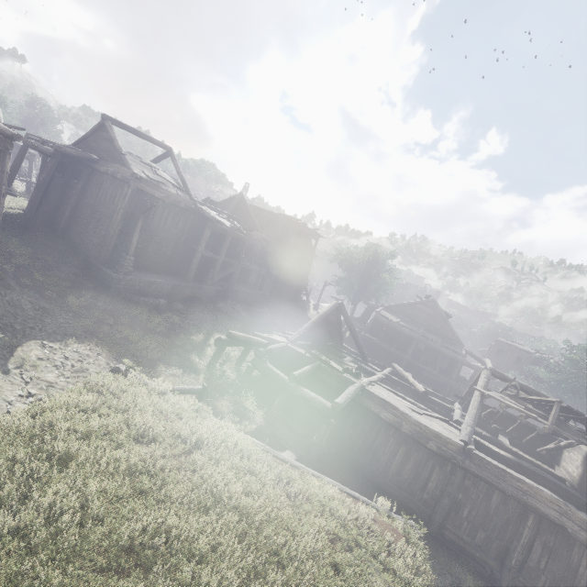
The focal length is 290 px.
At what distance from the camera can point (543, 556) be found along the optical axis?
9.95 meters

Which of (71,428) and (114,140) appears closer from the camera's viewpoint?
(71,428)

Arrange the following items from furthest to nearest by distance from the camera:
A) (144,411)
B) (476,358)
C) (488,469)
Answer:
(476,358) → (488,469) → (144,411)

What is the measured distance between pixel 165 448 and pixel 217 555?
78.9 inches

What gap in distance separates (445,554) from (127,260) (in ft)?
67.0

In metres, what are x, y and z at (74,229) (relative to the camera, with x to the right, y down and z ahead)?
(-14.82, -4.32, 19.89)

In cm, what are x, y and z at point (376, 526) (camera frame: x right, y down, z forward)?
(168, 473, 594)

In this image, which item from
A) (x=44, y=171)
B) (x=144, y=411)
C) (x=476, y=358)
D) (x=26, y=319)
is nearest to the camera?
(x=144, y=411)

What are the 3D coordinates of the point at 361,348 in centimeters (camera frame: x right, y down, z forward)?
(471, 382, 2022)

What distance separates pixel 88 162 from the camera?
20.3 meters

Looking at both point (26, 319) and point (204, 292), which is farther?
point (204, 292)

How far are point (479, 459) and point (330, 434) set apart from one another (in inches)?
236

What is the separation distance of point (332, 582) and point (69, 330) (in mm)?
13675

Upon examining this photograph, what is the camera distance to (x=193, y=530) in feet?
13.4

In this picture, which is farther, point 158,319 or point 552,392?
point 552,392

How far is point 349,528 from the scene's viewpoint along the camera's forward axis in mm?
5555

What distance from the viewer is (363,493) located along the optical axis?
38.8 ft

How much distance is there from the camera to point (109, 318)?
590 inches

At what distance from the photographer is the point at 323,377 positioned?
575 inches

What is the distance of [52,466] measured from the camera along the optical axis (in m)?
4.20

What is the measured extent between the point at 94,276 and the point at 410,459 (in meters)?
19.6

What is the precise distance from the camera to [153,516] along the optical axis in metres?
4.02

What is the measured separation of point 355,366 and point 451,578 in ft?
28.9
